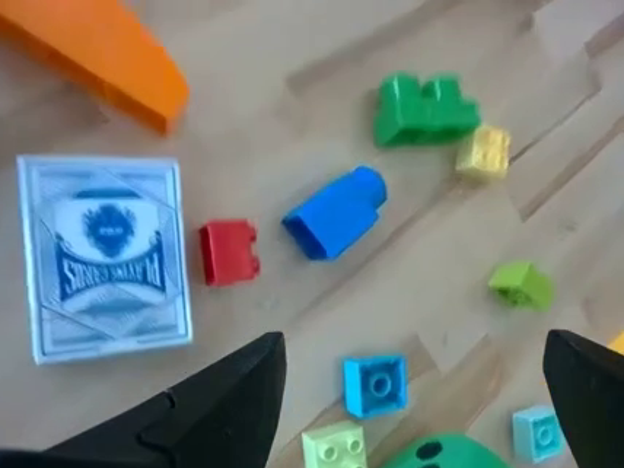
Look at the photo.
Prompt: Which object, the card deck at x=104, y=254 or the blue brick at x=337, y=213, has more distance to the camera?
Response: The blue brick

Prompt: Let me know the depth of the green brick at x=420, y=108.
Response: 11.3in

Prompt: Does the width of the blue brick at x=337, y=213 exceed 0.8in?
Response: Yes

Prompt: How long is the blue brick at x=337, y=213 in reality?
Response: 2.5in

